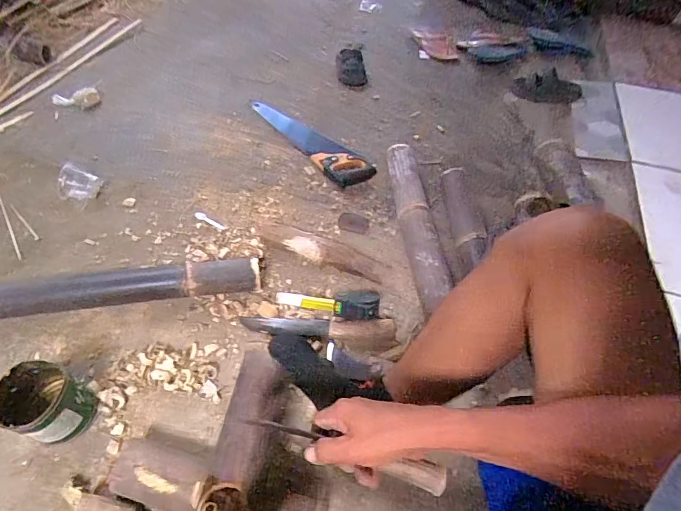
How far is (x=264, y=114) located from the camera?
111.6 centimetres

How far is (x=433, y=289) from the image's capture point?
0.78m

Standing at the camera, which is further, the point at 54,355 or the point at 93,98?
the point at 93,98

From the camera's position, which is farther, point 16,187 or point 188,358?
point 16,187

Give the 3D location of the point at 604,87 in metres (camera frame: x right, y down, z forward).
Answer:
(0.757, -0.488, 1.238)

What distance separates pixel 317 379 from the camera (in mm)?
608

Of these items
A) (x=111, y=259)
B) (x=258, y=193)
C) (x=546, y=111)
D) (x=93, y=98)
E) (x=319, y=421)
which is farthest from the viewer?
(x=546, y=111)

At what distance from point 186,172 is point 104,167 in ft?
0.71

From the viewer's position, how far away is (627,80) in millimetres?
1214

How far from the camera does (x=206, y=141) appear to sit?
1027 millimetres

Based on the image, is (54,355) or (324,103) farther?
(324,103)

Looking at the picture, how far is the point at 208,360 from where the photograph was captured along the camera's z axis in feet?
2.30

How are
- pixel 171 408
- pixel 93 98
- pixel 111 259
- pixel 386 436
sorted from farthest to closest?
pixel 93 98, pixel 111 259, pixel 171 408, pixel 386 436

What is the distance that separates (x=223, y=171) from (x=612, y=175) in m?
0.94

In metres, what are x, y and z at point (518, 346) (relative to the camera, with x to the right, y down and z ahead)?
(0.204, 0.106, 0.487)

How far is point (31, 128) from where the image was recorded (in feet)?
3.26

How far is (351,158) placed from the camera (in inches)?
40.12

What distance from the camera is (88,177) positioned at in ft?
2.88

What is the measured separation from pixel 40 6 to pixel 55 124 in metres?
0.48

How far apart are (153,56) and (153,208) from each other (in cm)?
69.6

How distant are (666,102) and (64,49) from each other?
187.6 cm

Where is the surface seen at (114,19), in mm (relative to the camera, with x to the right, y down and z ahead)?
(-750, -778, 1259)
